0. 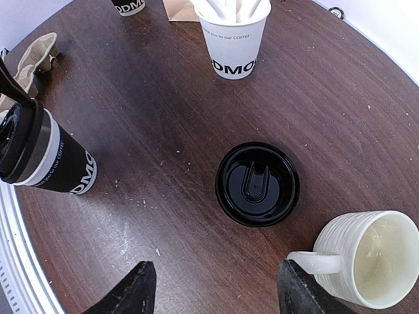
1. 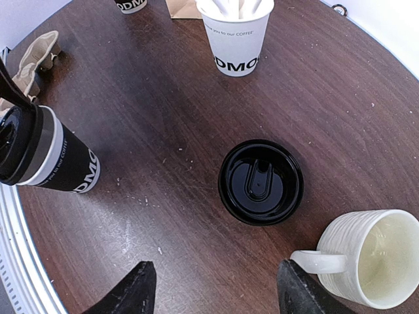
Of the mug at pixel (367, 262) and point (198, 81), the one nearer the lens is the mug at pixel (367, 262).
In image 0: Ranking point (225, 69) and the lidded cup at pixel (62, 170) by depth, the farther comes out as point (225, 69).
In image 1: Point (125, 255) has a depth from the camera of 23.4 centimeters.
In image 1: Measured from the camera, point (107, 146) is 28.4 centimeters away.
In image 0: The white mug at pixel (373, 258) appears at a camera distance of 19.8 centimeters.
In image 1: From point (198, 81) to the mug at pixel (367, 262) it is 32.5 centimeters.
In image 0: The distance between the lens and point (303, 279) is 7.1 centimeters.
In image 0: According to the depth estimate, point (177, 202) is 25.4 centimeters from the camera.
